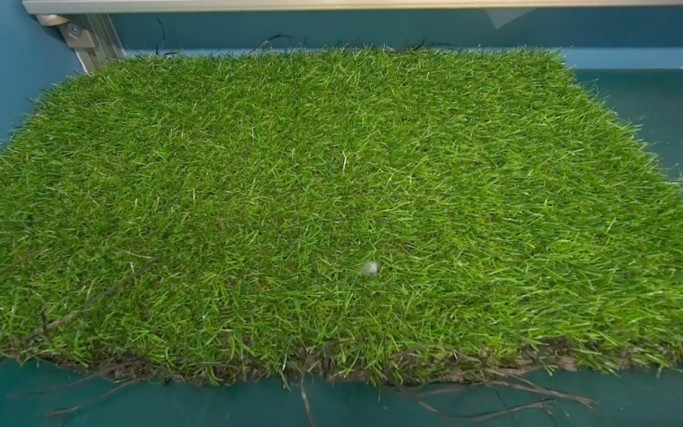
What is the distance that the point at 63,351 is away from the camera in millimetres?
175

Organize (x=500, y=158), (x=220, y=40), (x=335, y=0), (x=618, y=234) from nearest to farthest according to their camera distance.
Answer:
(x=618, y=234)
(x=500, y=158)
(x=335, y=0)
(x=220, y=40)

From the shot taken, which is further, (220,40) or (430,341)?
(220,40)

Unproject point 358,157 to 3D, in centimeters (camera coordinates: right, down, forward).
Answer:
(1.2, -3.5, 25.5)

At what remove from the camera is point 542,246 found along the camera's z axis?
0.200 meters

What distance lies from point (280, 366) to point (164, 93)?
0.845ft

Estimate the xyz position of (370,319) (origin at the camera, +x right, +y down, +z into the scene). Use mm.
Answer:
(14, 48, 175)

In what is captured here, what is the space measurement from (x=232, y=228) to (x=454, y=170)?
0.143m

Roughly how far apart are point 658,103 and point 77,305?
42.8cm

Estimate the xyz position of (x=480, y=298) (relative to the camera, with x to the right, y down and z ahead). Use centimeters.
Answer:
(6.8, 4.0, 18.1)

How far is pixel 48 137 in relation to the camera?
0.972 feet

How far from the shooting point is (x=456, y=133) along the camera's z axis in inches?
10.62

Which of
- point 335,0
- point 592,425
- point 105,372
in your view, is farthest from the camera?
point 335,0

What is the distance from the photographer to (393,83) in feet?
1.039

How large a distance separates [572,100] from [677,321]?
0.178 meters

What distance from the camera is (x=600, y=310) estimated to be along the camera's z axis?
17.3cm

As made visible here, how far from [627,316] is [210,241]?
0.705 ft

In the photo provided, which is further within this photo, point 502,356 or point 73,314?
point 73,314

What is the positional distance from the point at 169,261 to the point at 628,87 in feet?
1.250

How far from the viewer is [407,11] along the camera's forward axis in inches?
13.69

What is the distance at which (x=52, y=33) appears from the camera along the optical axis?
362 mm

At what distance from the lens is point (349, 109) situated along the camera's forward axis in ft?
0.962

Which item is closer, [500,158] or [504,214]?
[504,214]
